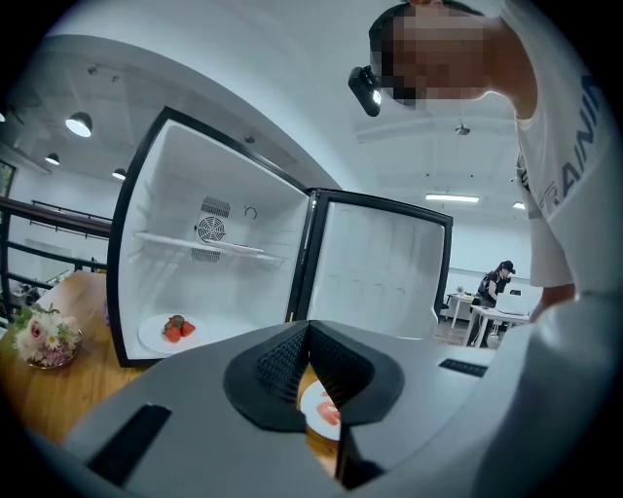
The distance from the camera to the point at <337, 319> is 363 mm.
The point at <369, 324> appears at a camera distance of 348 mm.
The point at <258, 163> lies at roughly 286 mm from the camera.
The z-distance from the camera to the point at <170, 249> is 323 mm.
The distance between the lens and the point at <445, 249> is 323 mm.
From the lens, the point at <404, 189> is about 3649 mm away.
In camera coordinates, the point at <209, 160> has a depth of 254 mm.
Straight-line distance, the point at <404, 189> to the point at <258, 163>: 4709 mm.
